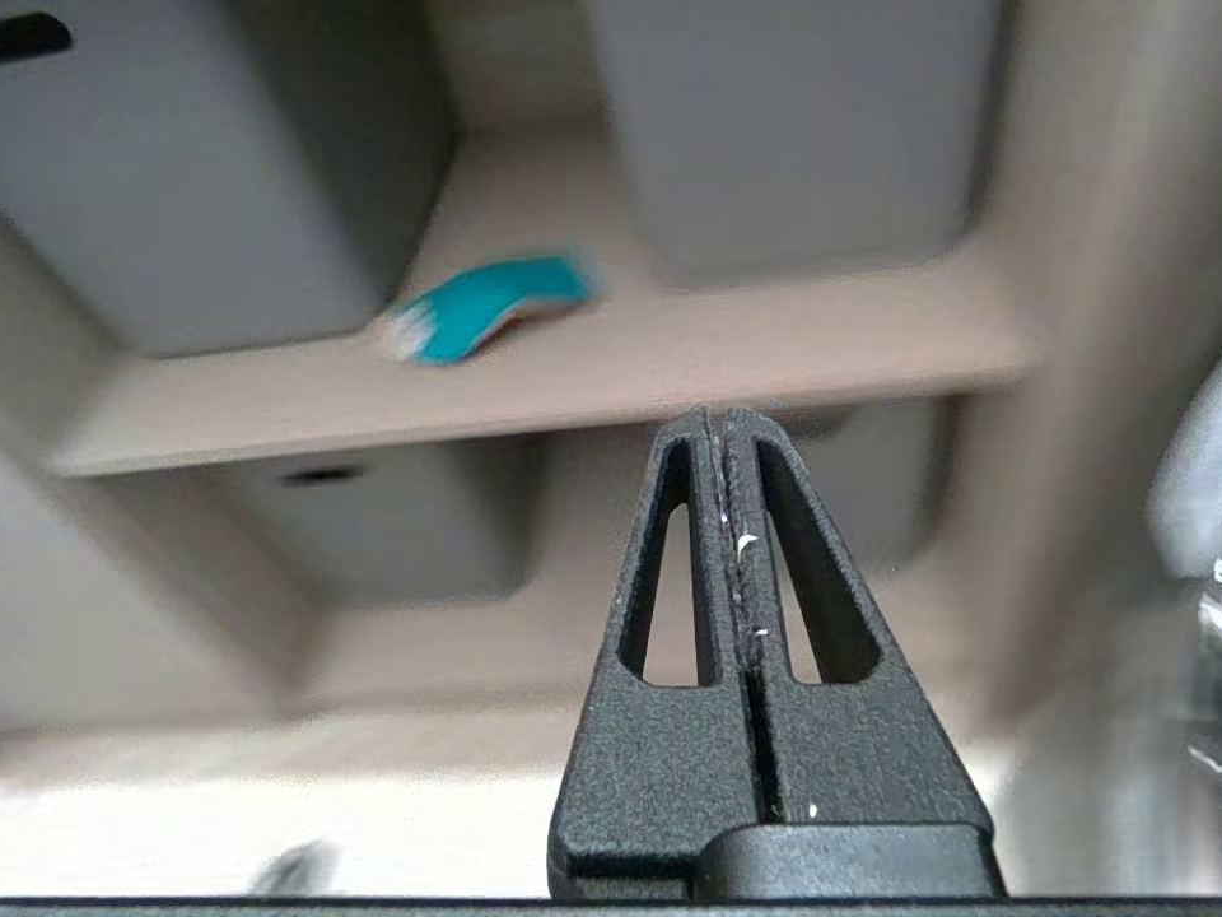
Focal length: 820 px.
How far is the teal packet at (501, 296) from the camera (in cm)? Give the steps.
Physical size: about 16.8 cm
Edge pixels: (386, 352), (577, 261)
Size in the image = sqrt((577 - 386)^2 + (352 - 261)^2) = 212 px
Distance from the camera = focal length * physical size / size in the image = 820 * 16.8 / 212 = 65.0 cm
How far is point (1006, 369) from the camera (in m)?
0.520
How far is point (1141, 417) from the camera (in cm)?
46.6
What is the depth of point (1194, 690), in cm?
31.7
